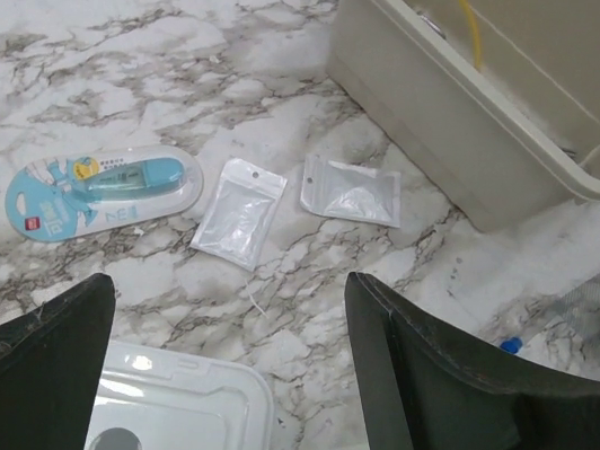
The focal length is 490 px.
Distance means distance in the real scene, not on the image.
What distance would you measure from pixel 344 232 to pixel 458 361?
376mm

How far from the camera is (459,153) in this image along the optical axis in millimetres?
437

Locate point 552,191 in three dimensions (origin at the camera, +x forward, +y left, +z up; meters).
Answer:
(0.384, -0.189, 0.025)

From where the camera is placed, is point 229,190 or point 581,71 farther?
point 581,71

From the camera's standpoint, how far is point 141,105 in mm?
462

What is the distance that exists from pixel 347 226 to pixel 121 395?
24.3 centimetres

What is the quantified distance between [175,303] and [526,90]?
441 millimetres

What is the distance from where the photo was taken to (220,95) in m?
0.486

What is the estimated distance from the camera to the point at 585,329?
0.477m

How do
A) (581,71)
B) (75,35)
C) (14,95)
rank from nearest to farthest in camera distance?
(14,95)
(75,35)
(581,71)

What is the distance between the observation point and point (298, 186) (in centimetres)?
46.7

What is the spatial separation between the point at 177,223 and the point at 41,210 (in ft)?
0.381

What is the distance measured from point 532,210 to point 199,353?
0.295 metres

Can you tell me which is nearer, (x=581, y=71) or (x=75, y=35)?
(x=75, y=35)

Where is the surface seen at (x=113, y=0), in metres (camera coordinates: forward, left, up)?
(0.502, 0.200, 0.240)

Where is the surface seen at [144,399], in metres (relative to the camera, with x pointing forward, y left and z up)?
(0.352, 0.115, -0.129)

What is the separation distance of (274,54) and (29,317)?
0.468 metres

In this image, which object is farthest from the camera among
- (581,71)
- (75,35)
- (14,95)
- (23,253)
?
(581,71)

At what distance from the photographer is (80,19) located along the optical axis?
0.484m

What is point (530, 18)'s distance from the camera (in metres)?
0.517

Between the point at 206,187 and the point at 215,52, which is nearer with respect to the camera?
the point at 206,187

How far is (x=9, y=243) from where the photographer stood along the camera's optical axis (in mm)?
384

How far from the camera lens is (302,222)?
0.453 meters
